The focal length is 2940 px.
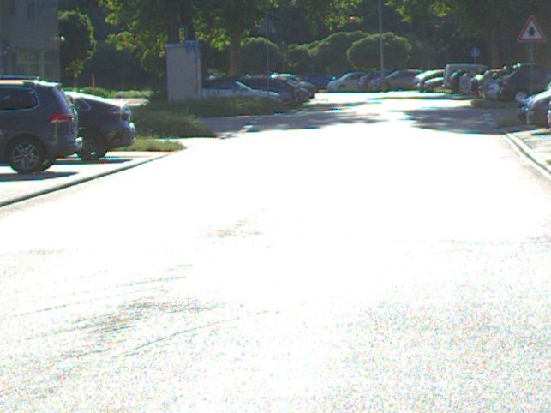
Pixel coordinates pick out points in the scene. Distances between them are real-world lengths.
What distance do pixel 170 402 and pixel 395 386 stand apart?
1.49 m

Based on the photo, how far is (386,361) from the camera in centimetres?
1682

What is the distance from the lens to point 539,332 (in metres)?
18.6

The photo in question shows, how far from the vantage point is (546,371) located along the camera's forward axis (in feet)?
53.6

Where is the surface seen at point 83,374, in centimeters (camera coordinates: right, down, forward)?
(-105, 91, 1613)

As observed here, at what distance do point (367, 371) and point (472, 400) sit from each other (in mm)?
1621

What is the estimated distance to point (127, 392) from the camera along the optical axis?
49.4 ft

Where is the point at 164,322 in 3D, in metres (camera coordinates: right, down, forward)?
(-0.72, 0.75, 19.22)

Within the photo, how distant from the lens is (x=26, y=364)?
16.8 meters

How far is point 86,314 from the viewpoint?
20.1 metres

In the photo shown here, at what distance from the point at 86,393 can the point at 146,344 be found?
2.78m

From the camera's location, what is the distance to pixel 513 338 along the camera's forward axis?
18.3m

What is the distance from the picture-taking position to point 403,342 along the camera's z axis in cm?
1808

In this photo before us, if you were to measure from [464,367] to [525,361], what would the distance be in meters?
0.51

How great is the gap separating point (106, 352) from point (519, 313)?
3.76 metres

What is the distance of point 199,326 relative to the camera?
19.0 metres

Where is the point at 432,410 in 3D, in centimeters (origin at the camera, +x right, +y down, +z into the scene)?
(76, 98, 1426)
